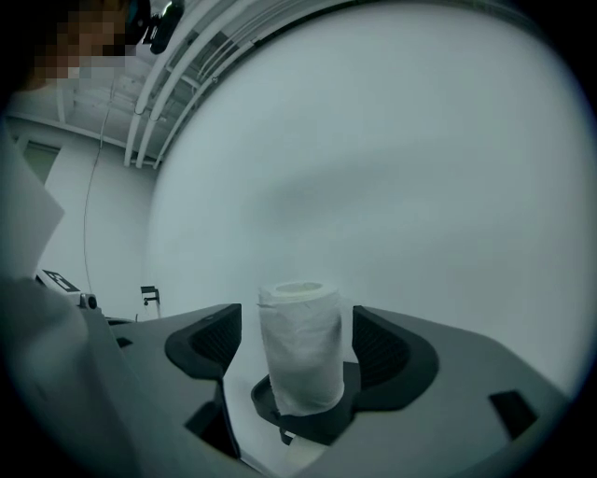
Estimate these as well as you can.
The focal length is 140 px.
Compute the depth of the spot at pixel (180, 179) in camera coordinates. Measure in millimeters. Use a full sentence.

Measured from the camera, the spot at pixel (180, 179) is 552 mm away.

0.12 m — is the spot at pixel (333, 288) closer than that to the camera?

No

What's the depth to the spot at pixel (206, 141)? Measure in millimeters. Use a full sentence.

In this image, the depth of the spot at pixel (206, 141) is roughly 447 mm.

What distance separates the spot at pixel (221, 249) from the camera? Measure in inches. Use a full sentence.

The z-distance from the camera to the spot at pixel (221, 249) is 10.9 in.

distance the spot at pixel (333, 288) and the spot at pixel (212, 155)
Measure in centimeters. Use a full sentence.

The straight-line distance between the spot at pixel (333, 288) and the spot at pixel (212, 155) is 50.5 cm.

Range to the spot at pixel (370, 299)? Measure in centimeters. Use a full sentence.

From the lens, the spot at pixel (370, 299) is about 13.6 cm away.

